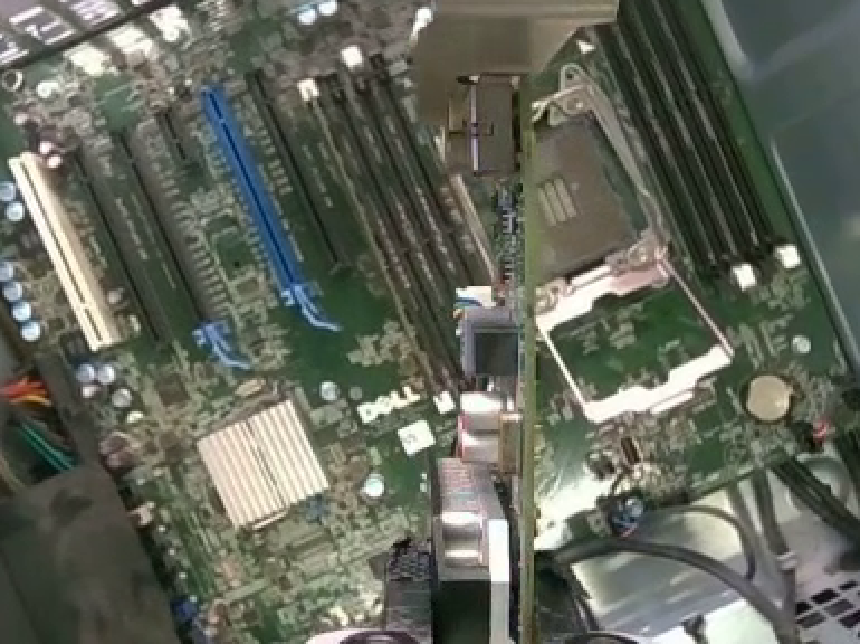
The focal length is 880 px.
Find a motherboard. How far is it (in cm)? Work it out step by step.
Pixel: (280, 441)
Endpoints: (62, 372), (730, 84)
Size in pixels = √((730 - 62)² + (372 - 84)²) = 727 px
Real size ≈ 31.0 cm
Depth = focal length × real size / size in pixels = 880 × 31.0 / 727 = 37.5 cm
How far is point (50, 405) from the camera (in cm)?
35.0
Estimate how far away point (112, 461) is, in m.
0.37
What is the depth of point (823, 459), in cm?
39.8
